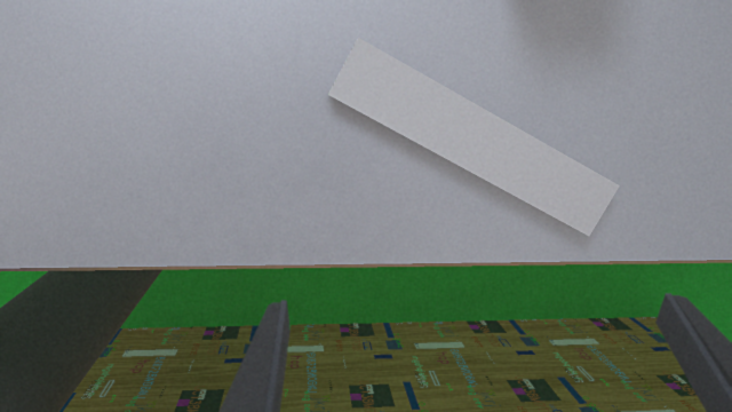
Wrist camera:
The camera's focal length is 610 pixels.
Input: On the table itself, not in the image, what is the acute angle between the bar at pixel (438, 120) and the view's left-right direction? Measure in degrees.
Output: 28 deg
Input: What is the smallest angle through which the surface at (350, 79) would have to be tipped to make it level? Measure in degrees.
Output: 0 deg
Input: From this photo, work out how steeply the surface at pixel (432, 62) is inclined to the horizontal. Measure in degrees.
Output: 0 deg
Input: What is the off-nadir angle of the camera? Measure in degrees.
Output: 13 deg
